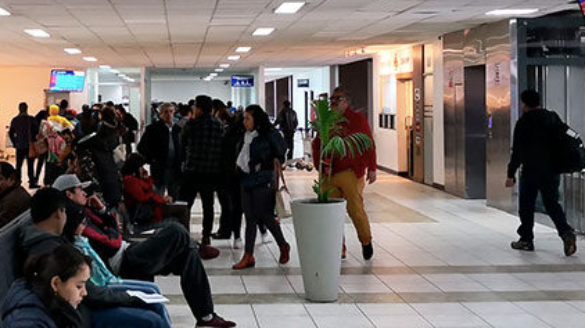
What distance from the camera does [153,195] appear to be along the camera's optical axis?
9402 mm

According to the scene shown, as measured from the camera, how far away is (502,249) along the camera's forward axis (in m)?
10.9

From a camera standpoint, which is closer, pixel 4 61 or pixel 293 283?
pixel 293 283

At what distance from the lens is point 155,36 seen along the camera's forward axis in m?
18.1

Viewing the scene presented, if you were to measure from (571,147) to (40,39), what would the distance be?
10.5 m

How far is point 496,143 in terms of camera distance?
610 inches

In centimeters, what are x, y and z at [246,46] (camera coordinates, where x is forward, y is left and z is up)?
(2133, 103, 259)

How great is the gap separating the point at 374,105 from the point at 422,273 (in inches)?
647

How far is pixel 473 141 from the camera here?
56.1 feet

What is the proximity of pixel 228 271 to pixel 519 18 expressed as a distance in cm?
776

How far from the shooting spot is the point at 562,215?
10.7 metres

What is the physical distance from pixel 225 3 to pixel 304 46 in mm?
8746

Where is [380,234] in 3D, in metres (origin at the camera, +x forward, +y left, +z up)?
(11.97, -1.07, -0.87)

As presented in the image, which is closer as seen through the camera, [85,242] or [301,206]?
[85,242]

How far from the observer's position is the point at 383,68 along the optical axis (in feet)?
78.6

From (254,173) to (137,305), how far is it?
4709mm

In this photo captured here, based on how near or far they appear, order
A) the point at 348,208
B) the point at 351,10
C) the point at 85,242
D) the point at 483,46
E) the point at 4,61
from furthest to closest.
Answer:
the point at 4,61 > the point at 483,46 > the point at 351,10 > the point at 348,208 > the point at 85,242

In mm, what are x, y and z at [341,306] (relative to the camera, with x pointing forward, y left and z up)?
(7687, -388, -1135)

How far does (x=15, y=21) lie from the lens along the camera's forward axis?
46.4 feet

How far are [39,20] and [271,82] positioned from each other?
37.1 metres

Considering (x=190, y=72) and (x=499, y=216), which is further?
(x=190, y=72)

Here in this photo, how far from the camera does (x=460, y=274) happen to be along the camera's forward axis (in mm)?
9237

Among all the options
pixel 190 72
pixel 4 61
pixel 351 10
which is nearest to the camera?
pixel 351 10
